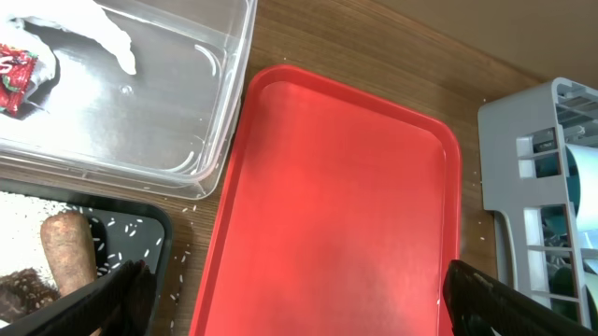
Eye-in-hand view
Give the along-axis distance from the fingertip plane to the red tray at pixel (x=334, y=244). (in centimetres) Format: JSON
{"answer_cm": 19.9}
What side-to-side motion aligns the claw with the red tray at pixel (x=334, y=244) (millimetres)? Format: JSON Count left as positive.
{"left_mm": -40}
